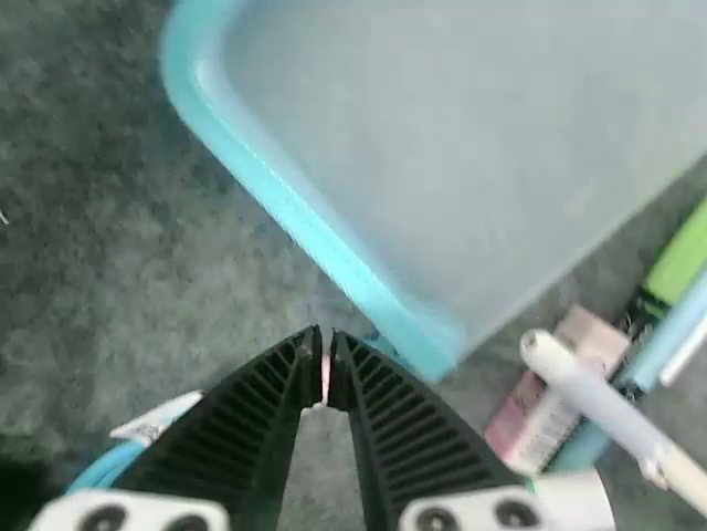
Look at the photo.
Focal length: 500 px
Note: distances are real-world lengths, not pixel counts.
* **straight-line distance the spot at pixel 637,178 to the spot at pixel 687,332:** 5.5 cm
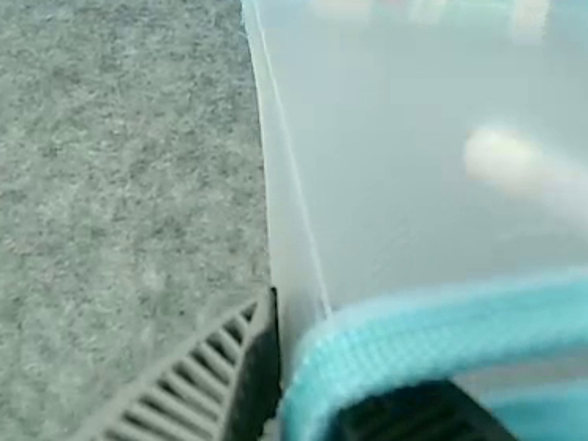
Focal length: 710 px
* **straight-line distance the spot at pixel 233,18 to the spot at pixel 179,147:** 5.7 cm
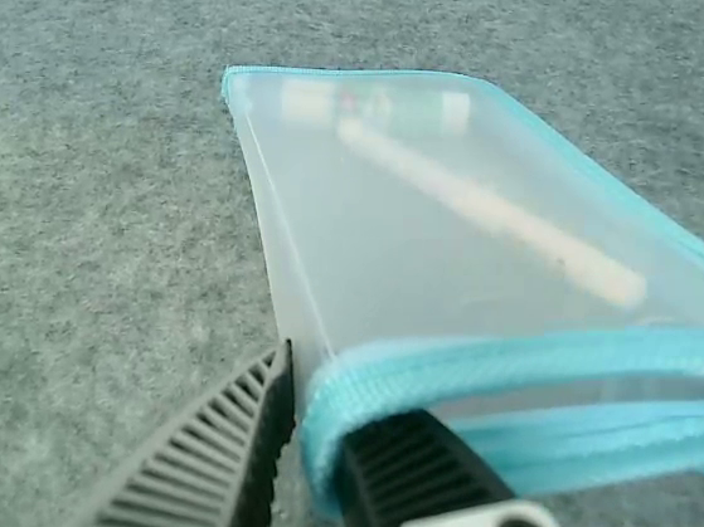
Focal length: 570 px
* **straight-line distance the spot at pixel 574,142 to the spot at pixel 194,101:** 17.3 cm
